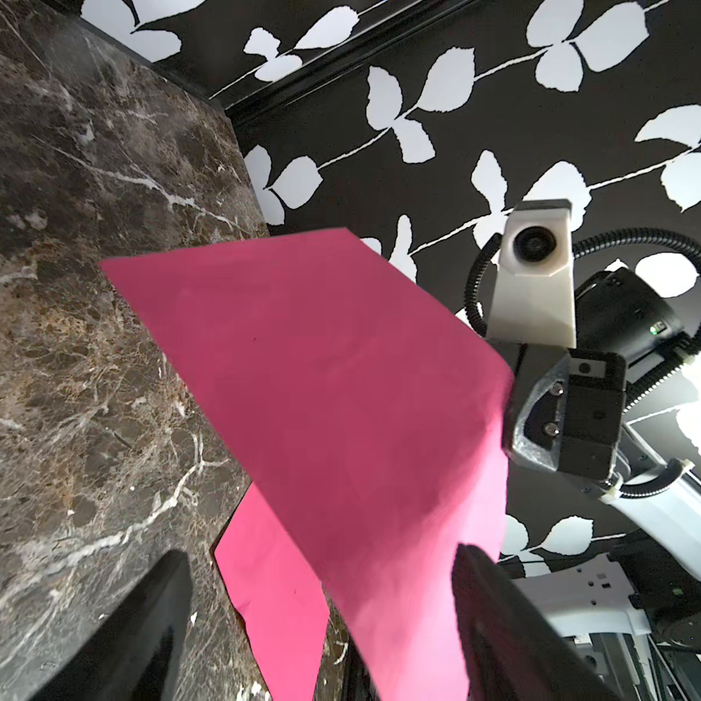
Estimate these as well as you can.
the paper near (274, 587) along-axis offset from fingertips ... 18.2 cm.
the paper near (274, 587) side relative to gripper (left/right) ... Left.
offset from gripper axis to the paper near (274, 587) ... Left 4.2 cm and down 29.4 cm.
